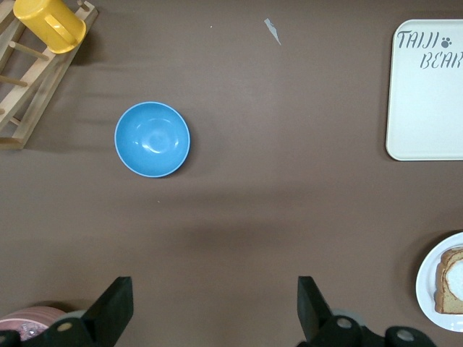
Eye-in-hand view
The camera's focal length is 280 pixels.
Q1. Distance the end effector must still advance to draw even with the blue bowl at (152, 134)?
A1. It's 39 centimeters.

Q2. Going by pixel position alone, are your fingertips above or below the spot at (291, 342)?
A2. The fingertips appear above the spot at (291, 342) in the image.

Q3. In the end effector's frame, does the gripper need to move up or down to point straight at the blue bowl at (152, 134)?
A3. Move up.

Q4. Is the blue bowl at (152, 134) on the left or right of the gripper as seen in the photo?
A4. Confirmed: left.

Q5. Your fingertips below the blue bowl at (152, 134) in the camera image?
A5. Yes.

